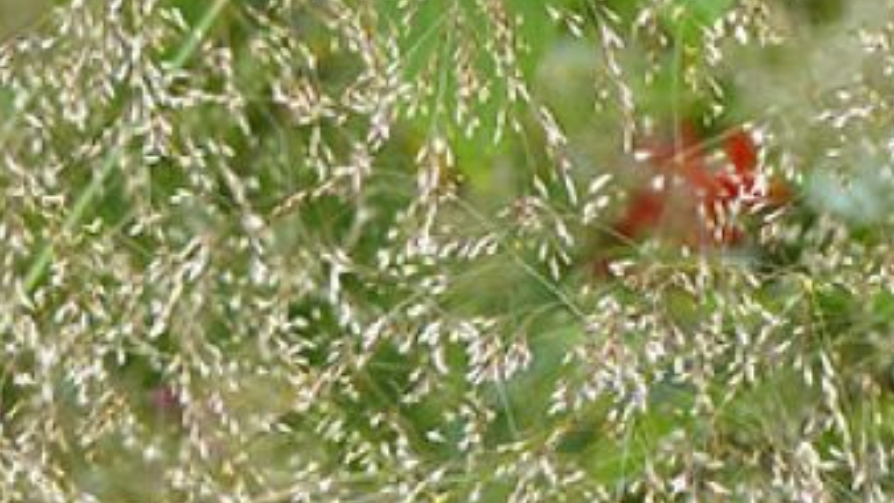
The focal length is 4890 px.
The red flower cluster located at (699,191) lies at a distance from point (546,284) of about 11.6cm.
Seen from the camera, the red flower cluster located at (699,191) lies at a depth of 115.4cm.
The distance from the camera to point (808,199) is 111.3cm.
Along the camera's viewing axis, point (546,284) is 104.6cm out.
